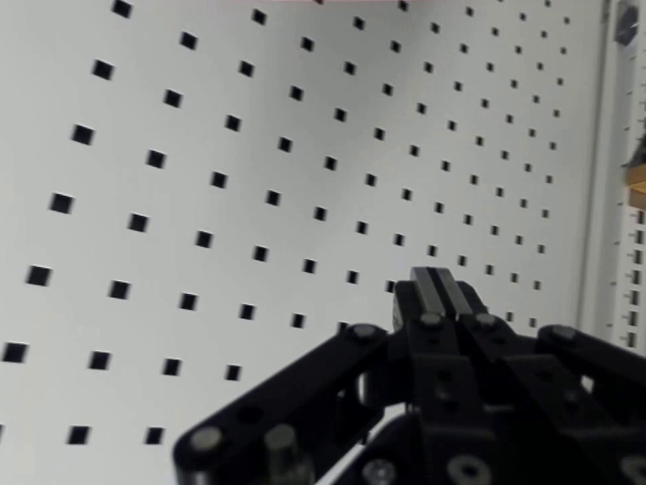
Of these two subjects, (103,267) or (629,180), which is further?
(629,180)

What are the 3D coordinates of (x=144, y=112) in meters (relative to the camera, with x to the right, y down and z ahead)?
(-0.127, -0.093, 0.332)

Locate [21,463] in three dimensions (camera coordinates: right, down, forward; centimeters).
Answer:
(-18.1, 13.3, 28.4)

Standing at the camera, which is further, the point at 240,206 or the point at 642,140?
the point at 642,140

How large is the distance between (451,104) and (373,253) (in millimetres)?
186

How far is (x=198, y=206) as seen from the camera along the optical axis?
34.4cm

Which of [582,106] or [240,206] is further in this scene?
[582,106]

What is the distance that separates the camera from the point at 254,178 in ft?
1.200

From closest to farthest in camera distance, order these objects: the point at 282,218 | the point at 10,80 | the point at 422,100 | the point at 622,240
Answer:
the point at 10,80 → the point at 282,218 → the point at 422,100 → the point at 622,240

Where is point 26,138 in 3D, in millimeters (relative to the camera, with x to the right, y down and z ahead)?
(-187, -66, 299)

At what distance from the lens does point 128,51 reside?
1.087 ft

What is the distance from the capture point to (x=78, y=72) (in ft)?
1.036

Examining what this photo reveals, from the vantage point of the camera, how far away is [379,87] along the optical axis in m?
0.428

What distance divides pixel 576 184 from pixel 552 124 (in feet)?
0.267

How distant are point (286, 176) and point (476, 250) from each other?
8.63 inches

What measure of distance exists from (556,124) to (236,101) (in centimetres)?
40.7

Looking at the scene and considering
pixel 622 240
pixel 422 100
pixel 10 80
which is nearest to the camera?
pixel 10 80

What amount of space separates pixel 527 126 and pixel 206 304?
1.355 feet

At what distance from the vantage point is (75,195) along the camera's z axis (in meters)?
0.308

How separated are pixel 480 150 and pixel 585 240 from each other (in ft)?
0.648

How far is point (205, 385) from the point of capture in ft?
1.100

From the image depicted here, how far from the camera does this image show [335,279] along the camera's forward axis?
0.390 metres

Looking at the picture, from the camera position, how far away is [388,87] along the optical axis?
43.6 cm
